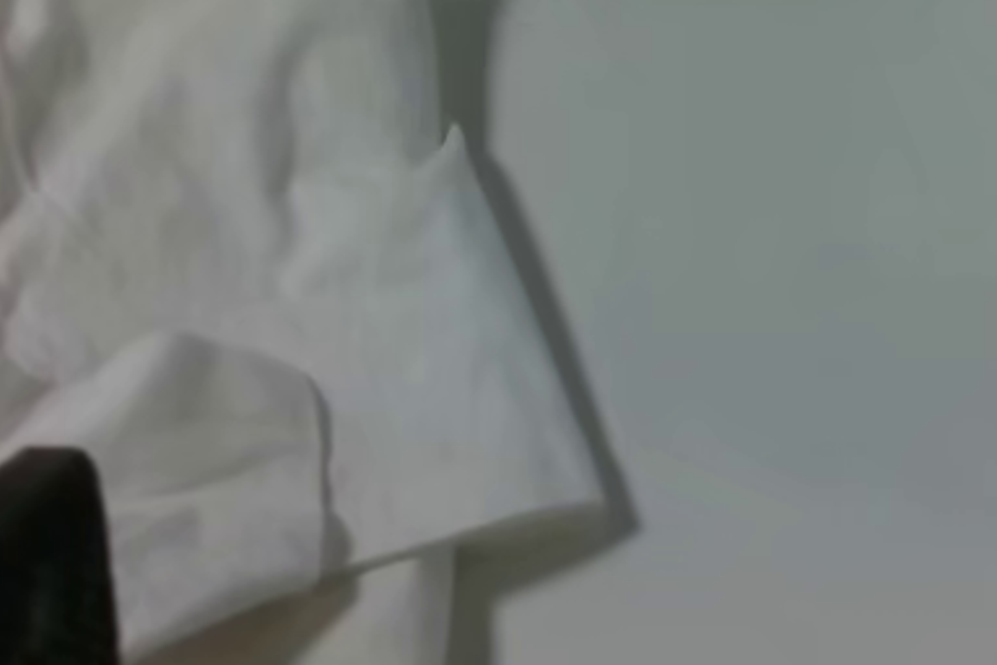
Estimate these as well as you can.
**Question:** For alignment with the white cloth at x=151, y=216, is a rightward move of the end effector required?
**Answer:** No

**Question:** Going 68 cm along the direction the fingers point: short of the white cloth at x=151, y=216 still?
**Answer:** No

